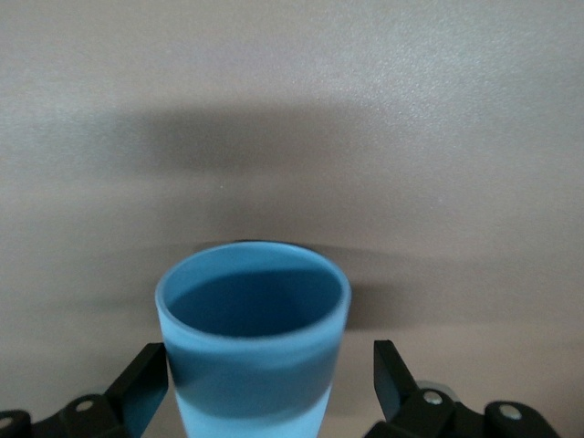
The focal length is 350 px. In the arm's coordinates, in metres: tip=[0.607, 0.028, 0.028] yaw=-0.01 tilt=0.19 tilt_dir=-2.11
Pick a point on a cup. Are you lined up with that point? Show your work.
Cup: at (251, 364)
Where the gripper would land: (271, 348)
Gap right in the picture ≈ 0.001 m
Gap up in the picture ≈ 0.024 m (as if seen from straight overhead; perspective puts the point's pixel below the landing spot)
Picture right, in the arm's axes = (cos(yaw), sin(yaw)) = (cos(-0.01), sin(-0.01)) = (1.000, -0.010)
Picture up, in the arm's axes = (-sin(yaw), cos(yaw)) = (0.010, 1.000)
Move = gap right × picture right + gap up × picture up = 0.001 × (1.000, -0.010) + 0.024 × (0.010, 1.000) = (0.001, 0.024) m
Goal = tip + move = (0.607, 0.028) + (0.001, 0.024) = (0.608, 0.052) m
Distance to move = √(0.001² + 0.024²) = 0.024 m
Lined up (within 0.02 m)? 0.024 ≥ 0.02, so no
